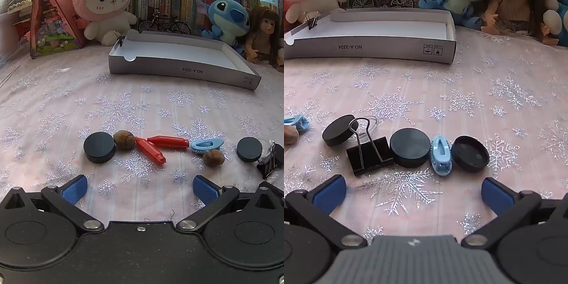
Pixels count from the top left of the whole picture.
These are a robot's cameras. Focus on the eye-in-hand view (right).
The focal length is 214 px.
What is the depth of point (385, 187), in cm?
15.2
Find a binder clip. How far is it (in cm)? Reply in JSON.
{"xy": [369, 156], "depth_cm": 16.0}
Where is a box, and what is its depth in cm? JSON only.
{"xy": [365, 47], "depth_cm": 28.8}
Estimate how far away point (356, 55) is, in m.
0.299
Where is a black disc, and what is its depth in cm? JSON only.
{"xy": [409, 151], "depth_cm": 16.5}
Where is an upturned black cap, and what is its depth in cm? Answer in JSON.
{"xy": [470, 153], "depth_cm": 17.0}
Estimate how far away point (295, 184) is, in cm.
14.4
